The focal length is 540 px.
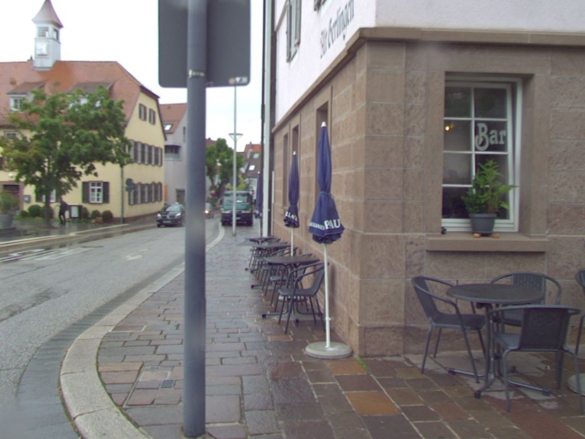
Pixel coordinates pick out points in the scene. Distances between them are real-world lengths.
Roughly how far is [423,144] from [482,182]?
2.27ft

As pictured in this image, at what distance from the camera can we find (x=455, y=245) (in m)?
4.98

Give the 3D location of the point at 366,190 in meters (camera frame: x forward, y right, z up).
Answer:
(5.02, 0.67, 0.26)

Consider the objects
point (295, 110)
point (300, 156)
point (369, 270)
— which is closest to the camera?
point (369, 270)

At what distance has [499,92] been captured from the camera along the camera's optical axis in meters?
5.44

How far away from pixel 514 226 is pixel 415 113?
146cm

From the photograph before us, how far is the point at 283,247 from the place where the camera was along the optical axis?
11183 mm

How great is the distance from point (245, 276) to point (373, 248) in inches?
289

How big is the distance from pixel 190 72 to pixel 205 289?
717cm

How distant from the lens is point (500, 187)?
5.14m

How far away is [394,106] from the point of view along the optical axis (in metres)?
4.85

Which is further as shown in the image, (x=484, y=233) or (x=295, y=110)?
(x=295, y=110)

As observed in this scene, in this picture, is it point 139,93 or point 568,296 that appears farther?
point 139,93

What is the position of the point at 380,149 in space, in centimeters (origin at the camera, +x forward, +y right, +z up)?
(487, 77, 61)

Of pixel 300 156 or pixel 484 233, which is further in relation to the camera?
pixel 300 156

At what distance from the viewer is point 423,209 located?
496 cm

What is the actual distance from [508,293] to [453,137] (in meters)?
1.46

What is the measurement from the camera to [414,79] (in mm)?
4898

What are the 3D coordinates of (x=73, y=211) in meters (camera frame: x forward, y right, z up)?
(36.21, -15.08, 0.52)

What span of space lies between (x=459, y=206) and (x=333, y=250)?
142 cm

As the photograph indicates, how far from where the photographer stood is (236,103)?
24.4 metres

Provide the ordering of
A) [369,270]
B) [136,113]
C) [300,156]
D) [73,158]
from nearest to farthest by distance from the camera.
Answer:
[369,270] < [300,156] < [73,158] < [136,113]

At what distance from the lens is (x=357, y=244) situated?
199 inches
